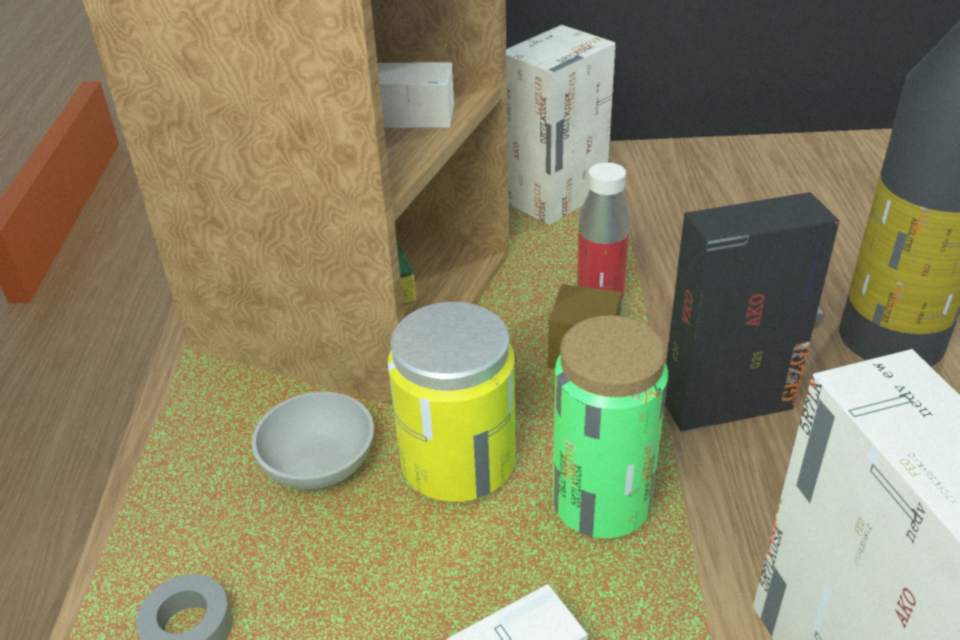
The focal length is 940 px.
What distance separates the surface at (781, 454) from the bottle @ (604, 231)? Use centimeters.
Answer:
22.8
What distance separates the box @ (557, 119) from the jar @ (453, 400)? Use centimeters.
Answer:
38.7
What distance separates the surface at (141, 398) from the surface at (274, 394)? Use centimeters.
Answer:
11.2
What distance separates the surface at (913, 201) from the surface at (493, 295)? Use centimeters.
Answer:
36.6
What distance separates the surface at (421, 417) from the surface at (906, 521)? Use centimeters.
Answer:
31.1
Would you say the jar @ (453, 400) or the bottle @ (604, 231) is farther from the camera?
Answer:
bottle
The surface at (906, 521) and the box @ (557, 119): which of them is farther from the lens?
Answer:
box @ (557, 119)
